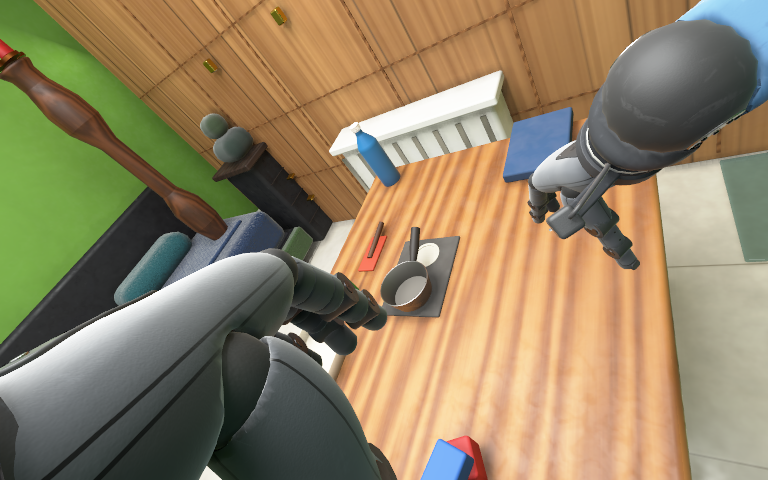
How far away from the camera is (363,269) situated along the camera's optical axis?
1006 millimetres

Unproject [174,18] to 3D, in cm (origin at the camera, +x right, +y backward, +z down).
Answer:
(-98.2, -173.6, -103.9)

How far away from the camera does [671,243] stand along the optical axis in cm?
134.3

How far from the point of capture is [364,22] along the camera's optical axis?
1.466 metres

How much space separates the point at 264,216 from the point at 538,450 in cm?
210.8

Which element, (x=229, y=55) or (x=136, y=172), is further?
(x=136, y=172)

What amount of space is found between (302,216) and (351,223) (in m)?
0.338

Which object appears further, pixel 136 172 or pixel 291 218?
pixel 291 218

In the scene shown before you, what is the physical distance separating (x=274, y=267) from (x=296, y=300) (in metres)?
0.030

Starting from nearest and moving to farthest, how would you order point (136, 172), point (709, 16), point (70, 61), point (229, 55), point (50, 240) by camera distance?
point (709, 16), point (229, 55), point (136, 172), point (50, 240), point (70, 61)

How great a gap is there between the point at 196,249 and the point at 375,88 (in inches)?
62.69

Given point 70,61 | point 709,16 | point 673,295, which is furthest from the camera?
point 70,61

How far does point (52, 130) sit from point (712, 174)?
3.413 m

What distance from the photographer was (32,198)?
2.156 metres

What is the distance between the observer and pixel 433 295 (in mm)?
818

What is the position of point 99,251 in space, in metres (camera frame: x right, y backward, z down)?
(-1.747, -2.273, 0.071)

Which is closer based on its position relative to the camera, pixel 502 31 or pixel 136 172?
pixel 502 31

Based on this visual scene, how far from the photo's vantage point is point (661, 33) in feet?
0.663

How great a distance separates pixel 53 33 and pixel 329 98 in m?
1.943

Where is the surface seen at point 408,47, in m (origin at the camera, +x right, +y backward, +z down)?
(0.099, -1.489, -0.774)

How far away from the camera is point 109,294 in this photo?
2.294 meters

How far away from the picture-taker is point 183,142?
2881mm

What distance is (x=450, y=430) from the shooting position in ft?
2.047
